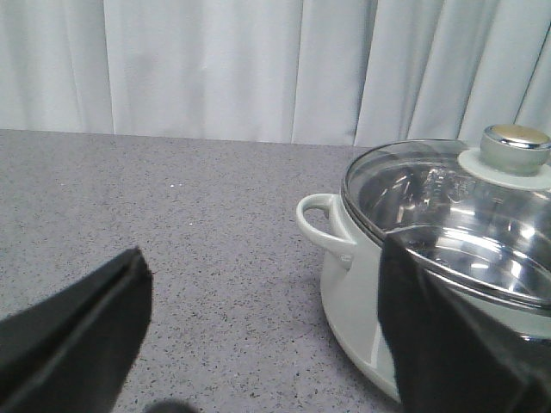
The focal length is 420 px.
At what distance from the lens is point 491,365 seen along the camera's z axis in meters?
0.071

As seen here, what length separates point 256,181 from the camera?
2.126ft

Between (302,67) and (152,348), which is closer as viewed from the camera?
(152,348)

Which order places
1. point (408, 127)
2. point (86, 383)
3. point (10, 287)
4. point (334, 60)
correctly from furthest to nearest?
point (408, 127) → point (334, 60) → point (10, 287) → point (86, 383)

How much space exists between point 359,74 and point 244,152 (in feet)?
0.788

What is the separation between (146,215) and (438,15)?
552 mm

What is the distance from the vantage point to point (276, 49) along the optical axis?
0.707m

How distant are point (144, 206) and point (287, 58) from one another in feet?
1.133

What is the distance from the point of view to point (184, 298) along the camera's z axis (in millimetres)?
416

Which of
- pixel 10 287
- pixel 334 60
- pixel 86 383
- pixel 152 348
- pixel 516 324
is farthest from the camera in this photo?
pixel 334 60

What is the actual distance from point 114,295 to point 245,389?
28.0 cm

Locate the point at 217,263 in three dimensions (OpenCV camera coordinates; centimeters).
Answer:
(-6.5, 8.4, 46.6)

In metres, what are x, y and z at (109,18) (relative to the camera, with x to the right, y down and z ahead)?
(-0.264, -0.268, 0.674)

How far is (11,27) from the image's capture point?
2.219ft

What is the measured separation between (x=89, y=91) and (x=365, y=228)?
61.2cm

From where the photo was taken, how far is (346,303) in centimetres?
32.5

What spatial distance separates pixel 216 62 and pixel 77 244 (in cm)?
38.6

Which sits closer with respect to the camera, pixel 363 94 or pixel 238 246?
pixel 238 246

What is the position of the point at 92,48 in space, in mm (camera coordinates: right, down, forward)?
(-300, -227, 696)

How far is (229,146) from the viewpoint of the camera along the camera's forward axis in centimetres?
75.9

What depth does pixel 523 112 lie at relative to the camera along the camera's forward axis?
76.7 centimetres

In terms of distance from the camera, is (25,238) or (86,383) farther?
(25,238)

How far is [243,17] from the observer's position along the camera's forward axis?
0.684m
